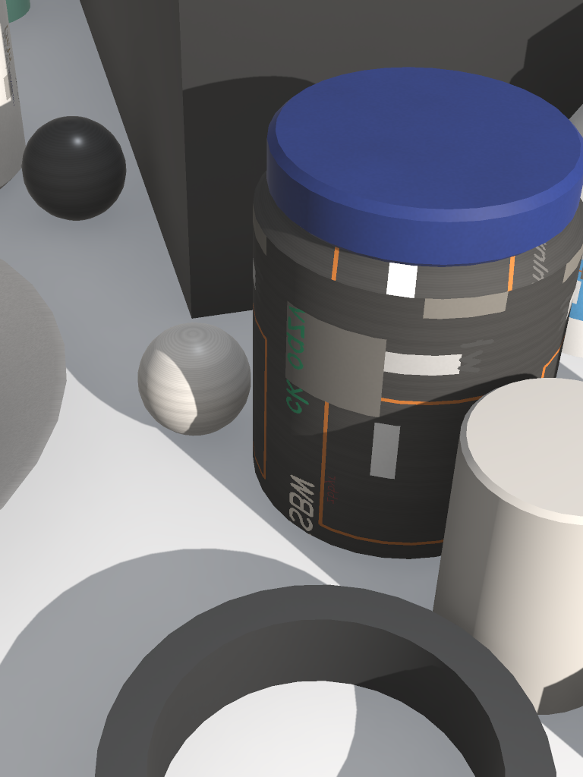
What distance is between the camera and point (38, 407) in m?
0.336

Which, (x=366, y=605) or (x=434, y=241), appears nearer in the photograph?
(x=434, y=241)

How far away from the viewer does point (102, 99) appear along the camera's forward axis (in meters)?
0.540

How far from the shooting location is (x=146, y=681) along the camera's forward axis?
260 millimetres

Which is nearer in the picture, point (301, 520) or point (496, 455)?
point (496, 455)

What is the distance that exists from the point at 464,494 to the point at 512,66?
0.180 metres

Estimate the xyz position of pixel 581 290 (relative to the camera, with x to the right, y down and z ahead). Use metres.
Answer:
(0.095, -0.032, 0.380)

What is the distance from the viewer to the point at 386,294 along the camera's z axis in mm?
261

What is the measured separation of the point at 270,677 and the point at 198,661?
0.028m

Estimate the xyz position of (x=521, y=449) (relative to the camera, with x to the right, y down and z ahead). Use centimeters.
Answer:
(5.1, 1.4, 25.6)

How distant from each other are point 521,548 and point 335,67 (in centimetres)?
18.0

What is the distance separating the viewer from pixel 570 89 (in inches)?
15.38

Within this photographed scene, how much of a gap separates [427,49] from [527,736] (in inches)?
8.53

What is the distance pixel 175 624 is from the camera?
303mm

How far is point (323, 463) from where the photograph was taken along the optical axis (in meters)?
0.301

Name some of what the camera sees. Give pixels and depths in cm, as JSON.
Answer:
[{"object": "ball", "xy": [194, 379], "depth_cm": 33.7}]

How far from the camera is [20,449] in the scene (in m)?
0.322

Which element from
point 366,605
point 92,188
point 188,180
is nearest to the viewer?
point 366,605
